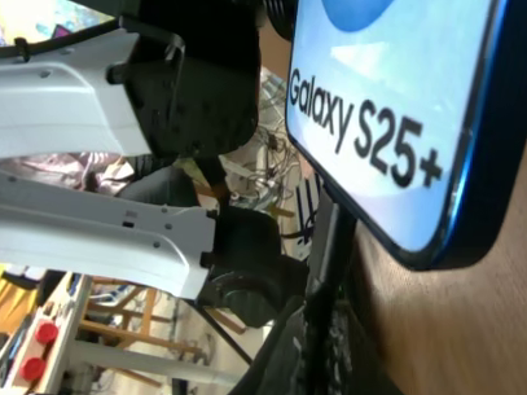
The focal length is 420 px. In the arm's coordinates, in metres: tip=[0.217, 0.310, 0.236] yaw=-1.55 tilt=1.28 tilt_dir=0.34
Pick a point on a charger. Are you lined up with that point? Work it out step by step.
Charger: pixel (325, 250)
Going straight down, the gripper lands: right of the image
Gap right in the image ≈ 0.017 m (as if seen from straight overhead; perspective puts the point's pixel left of the landing spot)
Gap up in the image ≈ 0.005 m
Image right, in the arm's axes = (cos(yaw), sin(yaw)) = (cos(-1.55), sin(-1.55)) = (0.021, -1.000)
Image up, in the arm's axes = (-sin(yaw), cos(yaw)) = (1.000, 0.021)
Move = gap right · image right + gap up · image up = 0.017 · (0.021, -1.000) + 0.005 · (1.000, 0.021) = (0.005, -0.017) m
Goal = tip + move = (0.217, 0.310) + (0.005, -0.017) = (0.222, 0.293) m
Length of the move = √(0.005² + (-0.017)²) = 0.018 m
Lined up (within 0.02 m)? 0.018 < 0.02, so yes
